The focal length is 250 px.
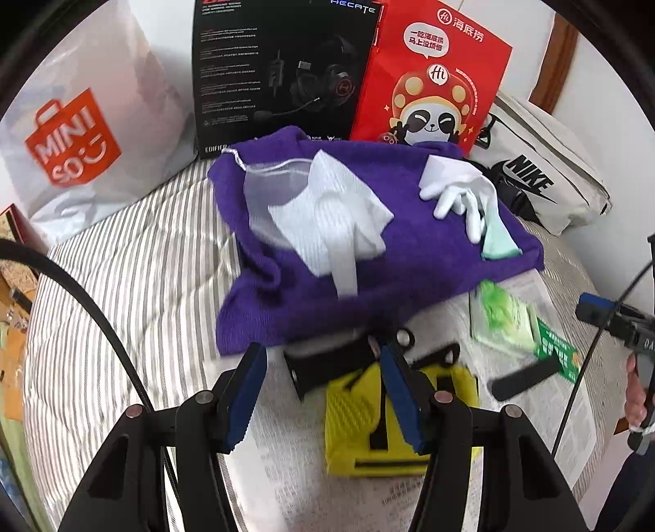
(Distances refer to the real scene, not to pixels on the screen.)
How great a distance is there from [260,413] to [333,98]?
1.113 feet

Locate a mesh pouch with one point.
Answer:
(262, 197)

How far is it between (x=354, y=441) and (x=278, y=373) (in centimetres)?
6.3

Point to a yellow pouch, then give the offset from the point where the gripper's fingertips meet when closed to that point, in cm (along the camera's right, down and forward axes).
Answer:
(360, 430), offset (2.0, 4.1, -1.6)

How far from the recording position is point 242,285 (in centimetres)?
14.0

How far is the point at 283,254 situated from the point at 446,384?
0.507ft

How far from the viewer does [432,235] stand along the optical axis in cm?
24.1

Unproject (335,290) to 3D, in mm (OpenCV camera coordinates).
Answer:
(9, 5, 185)

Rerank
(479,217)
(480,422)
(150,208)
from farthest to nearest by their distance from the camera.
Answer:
(479,217) > (150,208) > (480,422)

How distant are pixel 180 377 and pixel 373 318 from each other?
13.6 centimetres

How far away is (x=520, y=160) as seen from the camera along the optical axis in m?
0.295

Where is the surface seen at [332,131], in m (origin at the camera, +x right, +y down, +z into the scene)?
(0.012, -0.209, 0.297)

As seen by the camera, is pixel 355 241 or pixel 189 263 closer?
pixel 355 241

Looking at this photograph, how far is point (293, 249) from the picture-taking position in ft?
0.654

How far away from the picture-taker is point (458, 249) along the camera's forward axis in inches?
9.31

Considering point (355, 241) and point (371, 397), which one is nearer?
point (371, 397)

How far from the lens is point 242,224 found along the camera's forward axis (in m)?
0.173

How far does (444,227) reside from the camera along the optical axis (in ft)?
0.827

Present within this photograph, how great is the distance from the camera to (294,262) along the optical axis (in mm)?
197
